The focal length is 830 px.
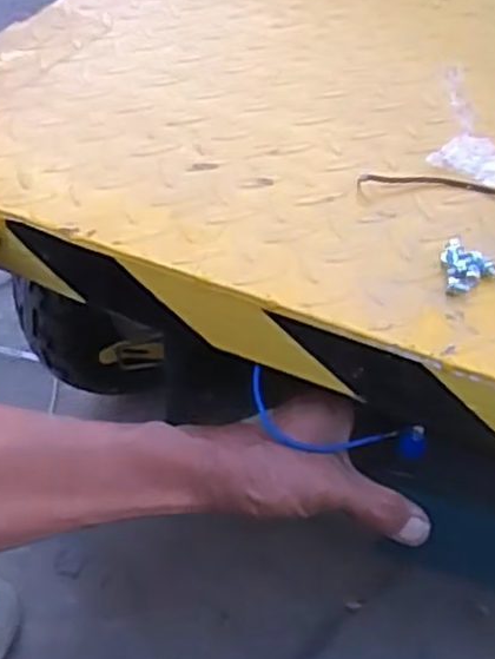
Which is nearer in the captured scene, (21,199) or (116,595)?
(21,199)

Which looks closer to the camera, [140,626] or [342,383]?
[342,383]

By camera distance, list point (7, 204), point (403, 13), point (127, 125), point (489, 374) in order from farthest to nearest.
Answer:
1. point (403, 13)
2. point (127, 125)
3. point (7, 204)
4. point (489, 374)

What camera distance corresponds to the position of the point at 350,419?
0.46 meters

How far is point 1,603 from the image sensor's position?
0.75 m

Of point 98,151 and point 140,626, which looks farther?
point 140,626

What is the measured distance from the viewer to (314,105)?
571 mm

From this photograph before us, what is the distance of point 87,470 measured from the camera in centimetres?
42.4

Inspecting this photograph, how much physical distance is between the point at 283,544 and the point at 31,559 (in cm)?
24.8

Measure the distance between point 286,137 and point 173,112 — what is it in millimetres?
80

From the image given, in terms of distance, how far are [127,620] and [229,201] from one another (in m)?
0.46

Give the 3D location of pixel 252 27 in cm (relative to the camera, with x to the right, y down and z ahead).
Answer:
(0.5, -23.5, 65.2)

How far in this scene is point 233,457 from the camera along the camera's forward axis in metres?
0.45

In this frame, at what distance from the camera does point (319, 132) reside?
0.55m

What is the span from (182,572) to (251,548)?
73mm

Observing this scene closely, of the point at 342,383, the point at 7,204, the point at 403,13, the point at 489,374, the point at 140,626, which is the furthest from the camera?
the point at 140,626

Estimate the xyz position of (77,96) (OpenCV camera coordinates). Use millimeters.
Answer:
(-116, -160, 577)

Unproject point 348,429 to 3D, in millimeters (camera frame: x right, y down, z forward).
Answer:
(57, 57, 463)

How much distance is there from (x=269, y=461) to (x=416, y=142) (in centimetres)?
23.2

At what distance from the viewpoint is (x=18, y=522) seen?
1.334ft

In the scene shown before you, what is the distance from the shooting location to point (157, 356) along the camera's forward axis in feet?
1.88

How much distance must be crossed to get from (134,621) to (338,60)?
530 mm

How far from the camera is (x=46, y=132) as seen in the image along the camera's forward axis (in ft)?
1.79
